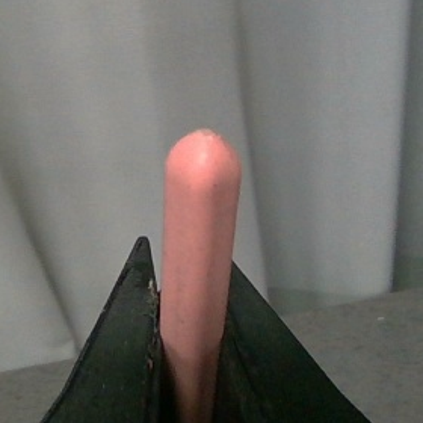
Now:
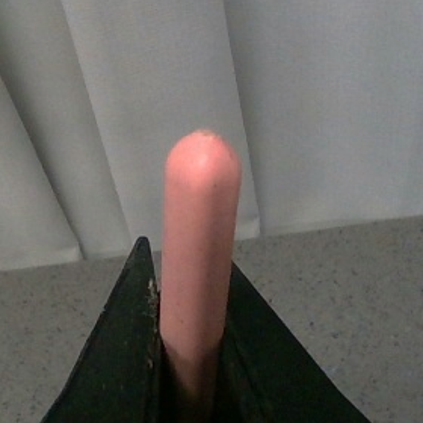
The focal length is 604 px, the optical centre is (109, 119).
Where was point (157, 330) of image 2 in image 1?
on the gripper
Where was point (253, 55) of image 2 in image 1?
[38, 208]
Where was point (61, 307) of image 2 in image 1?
out of view
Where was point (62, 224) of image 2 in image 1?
out of view
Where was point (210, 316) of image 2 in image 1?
on the gripper
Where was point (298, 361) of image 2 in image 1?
on the gripper
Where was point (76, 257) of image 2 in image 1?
out of view
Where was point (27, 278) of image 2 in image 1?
out of view
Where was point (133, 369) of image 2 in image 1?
on the gripper
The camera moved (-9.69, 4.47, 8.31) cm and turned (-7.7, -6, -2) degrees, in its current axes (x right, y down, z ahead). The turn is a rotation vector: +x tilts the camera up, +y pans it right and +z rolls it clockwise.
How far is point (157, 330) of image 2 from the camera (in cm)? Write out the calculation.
Match in image 1: it moves with the camera, so can't triangulate
Depth ≈ 7.6 cm
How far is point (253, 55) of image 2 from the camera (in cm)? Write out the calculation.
Match in image 1: (38, 208)
Lens distortion: small
Corrected for the turn = (38, 208) rotated by (7.7, 6, 2) degrees = (100, 124)
Parallax in x = 100 − 253 = -153 px
Pixels from centre = 100 − 109 = -9 px
Depth = (focal length × move right − pixels from centre × move ahead) ÷ parallax = (604 × (-9.69) − (-9) × 8.31) ÷ (-153) = (-5852.76 − (-74.79)) ÷ (-153) = -5777.97 ÷ (-153) = 37.8 cm
